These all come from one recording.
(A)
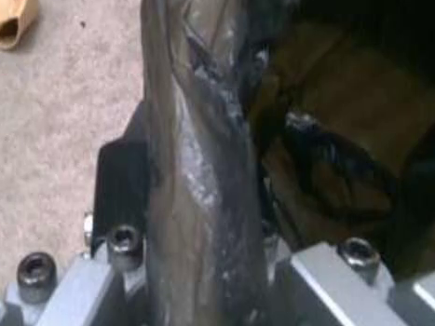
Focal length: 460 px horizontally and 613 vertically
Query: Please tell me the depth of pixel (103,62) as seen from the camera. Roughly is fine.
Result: From the lens, pixel (103,62) is about 63 cm away.
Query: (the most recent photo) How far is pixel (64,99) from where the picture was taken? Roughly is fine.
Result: As far as I can tell, pixel (64,99) is 58 cm from the camera.
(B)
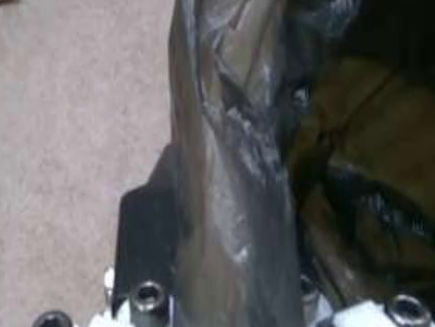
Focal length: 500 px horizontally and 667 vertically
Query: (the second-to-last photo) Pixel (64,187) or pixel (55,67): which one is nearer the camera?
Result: Pixel (64,187) and pixel (55,67) differ in depth, and the closer of them is pixel (64,187).
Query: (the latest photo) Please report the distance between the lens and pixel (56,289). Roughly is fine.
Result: Looking through the camera, pixel (56,289) is about 50 cm away.
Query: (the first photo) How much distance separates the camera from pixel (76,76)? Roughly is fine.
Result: Measured from the camera, pixel (76,76) is 61 cm away.
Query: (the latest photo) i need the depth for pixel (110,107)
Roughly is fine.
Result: The distance between the camera and pixel (110,107) comes out to 72 cm.
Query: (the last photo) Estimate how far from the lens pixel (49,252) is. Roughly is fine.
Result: From the lens, pixel (49,252) is about 53 cm away.
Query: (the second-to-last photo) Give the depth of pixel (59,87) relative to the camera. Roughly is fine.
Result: In camera coordinates, pixel (59,87) has a depth of 59 cm.
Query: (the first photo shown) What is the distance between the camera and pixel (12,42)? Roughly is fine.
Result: The estimated depth of pixel (12,42) from the camera is 61 cm.
